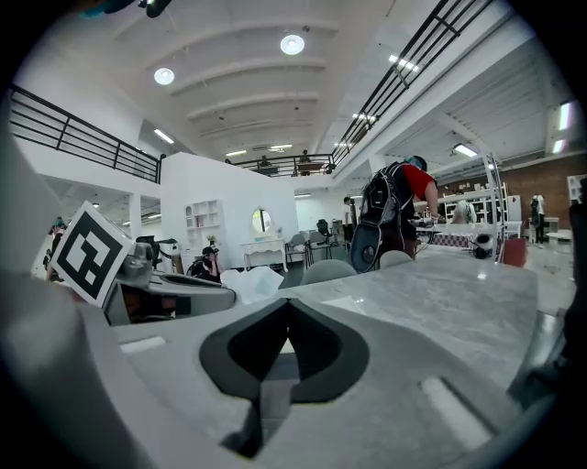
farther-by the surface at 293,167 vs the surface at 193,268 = 270 cm
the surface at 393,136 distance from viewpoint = 183 cm
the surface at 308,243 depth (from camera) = 311 cm
